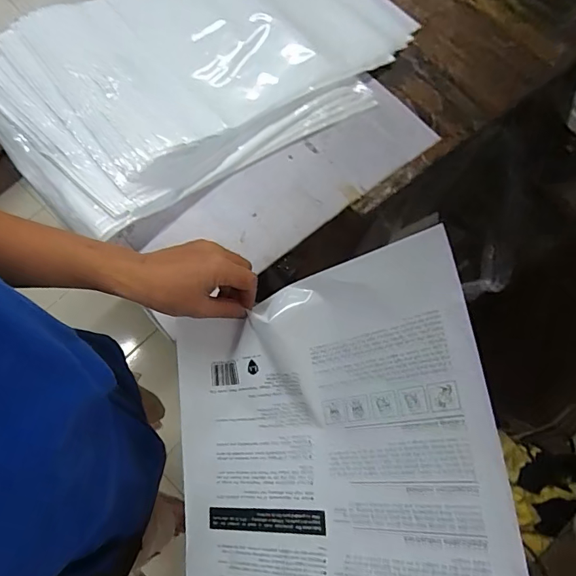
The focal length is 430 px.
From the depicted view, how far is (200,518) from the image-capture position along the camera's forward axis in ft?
1.358

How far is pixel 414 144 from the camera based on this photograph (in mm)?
668

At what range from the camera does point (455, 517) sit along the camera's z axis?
32.6 centimetres

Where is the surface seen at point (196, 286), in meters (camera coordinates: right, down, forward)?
(-0.087, 0.000, 0.395)

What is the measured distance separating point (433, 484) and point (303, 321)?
7.00 inches

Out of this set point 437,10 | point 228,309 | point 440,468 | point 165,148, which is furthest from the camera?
point 437,10

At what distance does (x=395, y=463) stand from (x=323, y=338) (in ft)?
0.414

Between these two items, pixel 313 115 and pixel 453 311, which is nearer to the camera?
pixel 453 311

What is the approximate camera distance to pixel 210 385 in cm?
45.9

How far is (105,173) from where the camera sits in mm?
532

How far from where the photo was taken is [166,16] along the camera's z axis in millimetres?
678

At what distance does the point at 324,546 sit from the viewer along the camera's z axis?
0.367 m

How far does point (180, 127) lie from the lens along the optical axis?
564 millimetres

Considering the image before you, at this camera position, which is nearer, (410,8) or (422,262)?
(422,262)

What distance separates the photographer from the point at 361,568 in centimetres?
34.4

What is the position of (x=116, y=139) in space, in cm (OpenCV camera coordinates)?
(-21.5, -18.2, 53.5)

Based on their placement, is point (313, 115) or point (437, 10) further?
point (437, 10)

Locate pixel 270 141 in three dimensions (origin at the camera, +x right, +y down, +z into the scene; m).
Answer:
(-0.030, -0.193, 0.617)

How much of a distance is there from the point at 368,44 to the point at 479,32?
0.603 ft

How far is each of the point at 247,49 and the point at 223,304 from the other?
432 millimetres

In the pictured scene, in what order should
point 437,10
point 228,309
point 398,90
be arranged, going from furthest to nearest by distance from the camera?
point 437,10, point 398,90, point 228,309

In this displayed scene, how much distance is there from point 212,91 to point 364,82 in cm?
22.8

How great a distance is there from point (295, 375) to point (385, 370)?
0.087 metres
